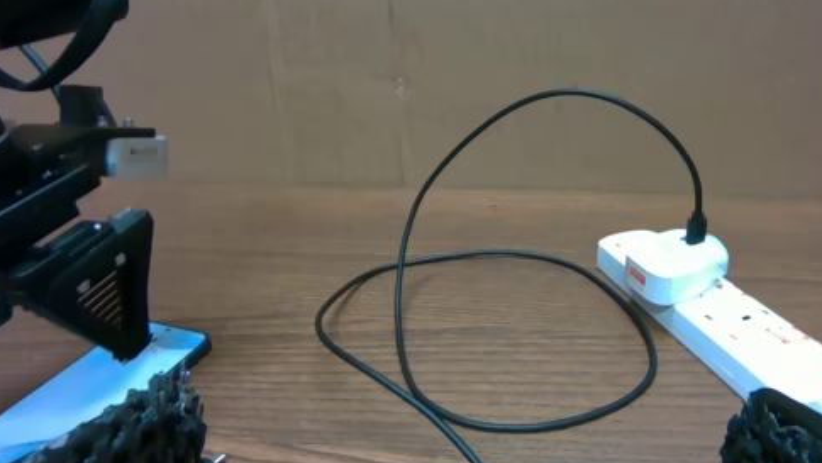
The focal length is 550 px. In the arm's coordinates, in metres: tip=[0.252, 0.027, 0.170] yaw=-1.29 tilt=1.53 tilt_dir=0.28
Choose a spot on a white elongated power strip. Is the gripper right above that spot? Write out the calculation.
White elongated power strip: at (755, 343)
Where the gripper would land: below the image
Error right in the image ≈ 0.167 m
Error up in the image ≈ 0.197 m
Image right, in the arm's axes = (cos(yaw), sin(yaw)) = (cos(-1.29), sin(-1.29)) = (0.277, -0.961)
Image up, in the arm's axes = (-sin(yaw), cos(yaw)) = (0.961, 0.277)
Move = error right × image right + error up × image up = 0.167 × (0.277, -0.961) + 0.197 × (0.961, 0.277) = (0.236, -0.106) m
Target = tip + move = (0.252, 0.027) + (0.236, -0.106) = (0.488, -0.079) m
Length of the move = √(0.236² + (-0.106)²) = 0.259 m
Lined up (within 0.02 m)? 0.259 ≥ 0.02, so no
